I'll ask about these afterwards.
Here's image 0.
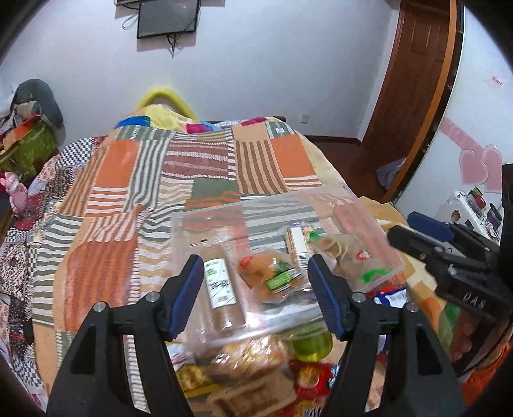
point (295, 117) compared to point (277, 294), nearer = point (277, 294)
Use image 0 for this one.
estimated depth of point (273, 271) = 200 mm
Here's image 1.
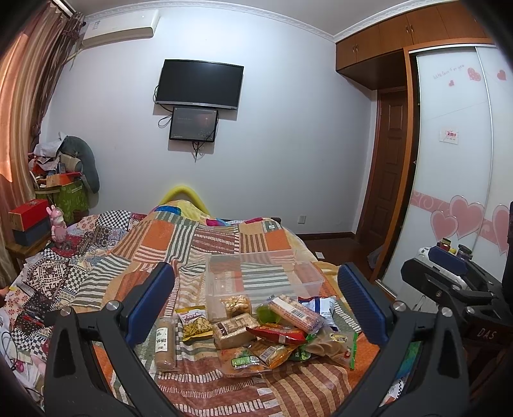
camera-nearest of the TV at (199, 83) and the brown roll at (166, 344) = the brown roll
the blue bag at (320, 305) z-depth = 344 mm
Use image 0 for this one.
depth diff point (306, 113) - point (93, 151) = 1038 mm
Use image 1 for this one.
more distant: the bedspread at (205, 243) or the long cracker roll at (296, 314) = the bedspread
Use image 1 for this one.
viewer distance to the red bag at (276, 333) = 241 mm
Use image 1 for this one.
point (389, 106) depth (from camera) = 1782 mm
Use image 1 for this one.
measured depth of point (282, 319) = 322 mm
